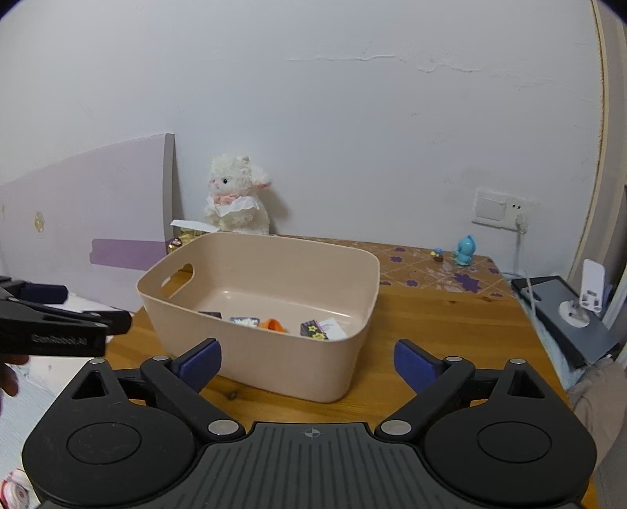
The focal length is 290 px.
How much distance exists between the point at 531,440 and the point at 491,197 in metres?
0.732

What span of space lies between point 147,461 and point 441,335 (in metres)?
0.465

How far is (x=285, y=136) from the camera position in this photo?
2.116 ft

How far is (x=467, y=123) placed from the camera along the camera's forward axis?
0.544 m

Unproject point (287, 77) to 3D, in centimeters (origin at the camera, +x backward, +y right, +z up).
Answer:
(-56.8, -6.0, 46.0)

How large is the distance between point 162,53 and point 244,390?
85.5cm

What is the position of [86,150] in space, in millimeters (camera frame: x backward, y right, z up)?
(-728, -800, 442)

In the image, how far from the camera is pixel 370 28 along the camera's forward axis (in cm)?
47.4

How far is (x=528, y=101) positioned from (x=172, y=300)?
87.2cm

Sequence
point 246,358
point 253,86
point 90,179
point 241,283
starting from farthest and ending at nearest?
point 90,179, point 253,86, point 241,283, point 246,358

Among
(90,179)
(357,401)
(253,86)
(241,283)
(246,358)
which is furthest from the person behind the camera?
(90,179)

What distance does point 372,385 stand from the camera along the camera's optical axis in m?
0.357

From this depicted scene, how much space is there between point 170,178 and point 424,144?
659 millimetres

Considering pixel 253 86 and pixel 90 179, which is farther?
pixel 90 179

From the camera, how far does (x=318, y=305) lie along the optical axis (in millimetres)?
487

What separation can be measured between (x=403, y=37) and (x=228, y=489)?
0.748m

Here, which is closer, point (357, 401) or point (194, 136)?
point (357, 401)

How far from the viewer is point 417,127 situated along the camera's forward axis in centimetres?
57.7

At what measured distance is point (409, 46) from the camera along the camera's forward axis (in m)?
0.480

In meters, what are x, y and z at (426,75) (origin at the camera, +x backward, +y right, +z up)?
(-0.509, 0.254, 0.449)

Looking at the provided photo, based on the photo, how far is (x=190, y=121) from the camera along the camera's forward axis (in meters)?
0.652

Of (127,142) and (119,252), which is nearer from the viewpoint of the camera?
(127,142)

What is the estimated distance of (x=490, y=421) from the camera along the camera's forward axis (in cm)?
5.4
